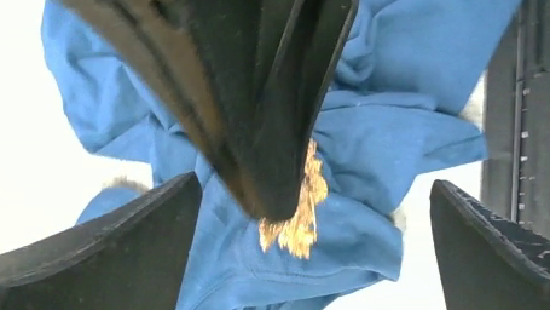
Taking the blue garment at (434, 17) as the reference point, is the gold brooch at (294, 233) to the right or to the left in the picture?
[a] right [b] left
b
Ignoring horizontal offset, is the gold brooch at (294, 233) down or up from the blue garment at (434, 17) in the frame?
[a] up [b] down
b
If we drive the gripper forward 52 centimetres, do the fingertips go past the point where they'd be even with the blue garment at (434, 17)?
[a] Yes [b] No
a
